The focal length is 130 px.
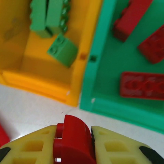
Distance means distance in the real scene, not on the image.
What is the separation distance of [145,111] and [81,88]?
74 mm

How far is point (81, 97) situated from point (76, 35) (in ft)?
0.337

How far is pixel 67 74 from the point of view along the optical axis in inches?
7.95

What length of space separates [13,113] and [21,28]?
13.4cm

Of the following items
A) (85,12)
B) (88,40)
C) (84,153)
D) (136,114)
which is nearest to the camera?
(84,153)

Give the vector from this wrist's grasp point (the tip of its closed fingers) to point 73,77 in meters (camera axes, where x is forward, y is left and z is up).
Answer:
(0.038, 0.003, 0.040)

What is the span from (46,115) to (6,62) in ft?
0.321

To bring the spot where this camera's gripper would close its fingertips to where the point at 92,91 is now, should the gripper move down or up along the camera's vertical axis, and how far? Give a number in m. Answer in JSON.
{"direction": "up", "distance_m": 0.025}

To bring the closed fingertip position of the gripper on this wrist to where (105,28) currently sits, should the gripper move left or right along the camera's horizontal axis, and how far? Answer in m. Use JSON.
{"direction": "right", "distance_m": 0.026}

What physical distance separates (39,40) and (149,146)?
22.3cm

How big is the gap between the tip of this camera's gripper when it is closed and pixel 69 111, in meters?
0.113

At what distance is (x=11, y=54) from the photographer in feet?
0.594

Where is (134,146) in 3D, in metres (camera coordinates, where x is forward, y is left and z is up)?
(0.065, -0.025, -0.030)

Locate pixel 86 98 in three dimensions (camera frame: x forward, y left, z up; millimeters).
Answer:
(146, -5, -18)

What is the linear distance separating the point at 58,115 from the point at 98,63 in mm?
121

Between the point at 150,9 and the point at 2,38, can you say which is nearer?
the point at 2,38

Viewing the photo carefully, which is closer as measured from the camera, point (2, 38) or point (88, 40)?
point (88, 40)

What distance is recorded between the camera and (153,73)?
0.540 feet

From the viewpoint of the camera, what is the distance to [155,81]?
168 millimetres

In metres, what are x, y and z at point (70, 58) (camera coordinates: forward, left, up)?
(0.189, 0.016, 0.033)

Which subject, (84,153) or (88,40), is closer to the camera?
(84,153)

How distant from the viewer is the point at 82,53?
0.407 feet

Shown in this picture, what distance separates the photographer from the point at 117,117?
16.1 cm

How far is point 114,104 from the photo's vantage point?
0.496 feet

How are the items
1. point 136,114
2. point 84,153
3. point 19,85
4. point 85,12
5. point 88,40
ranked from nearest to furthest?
point 84,153, point 88,40, point 136,114, point 19,85, point 85,12

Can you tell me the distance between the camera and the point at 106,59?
7.69 inches

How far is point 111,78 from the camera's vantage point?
0.194 meters
